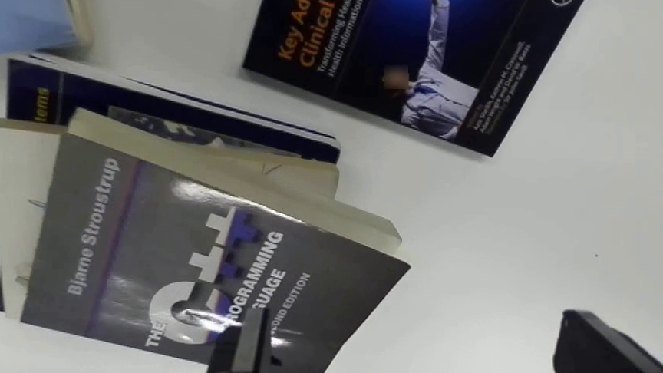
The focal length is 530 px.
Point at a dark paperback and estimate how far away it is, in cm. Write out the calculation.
Pixel: (430, 54)
Edge pixels: (254, 71), (541, 71)
Span in the image = 541 − 254 = 287 px
True span ≈ 23.0 cm
Distance = focal length × true span / span in the image = 530 × 23.0 / 287 = 42.5 cm
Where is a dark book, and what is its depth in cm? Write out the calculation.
Pixel: (181, 242)
Edge pixels: (44, 214), (383, 296)
Span in the image = √((383 − 44)² + (296 − 214)²) = 349 px
True span ≈ 23.1 cm
Distance = focal length × true span / span in the image = 530 × 23.1 / 349 = 35.1 cm
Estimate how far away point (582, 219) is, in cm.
51.5
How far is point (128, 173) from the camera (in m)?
0.31
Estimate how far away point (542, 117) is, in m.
0.46
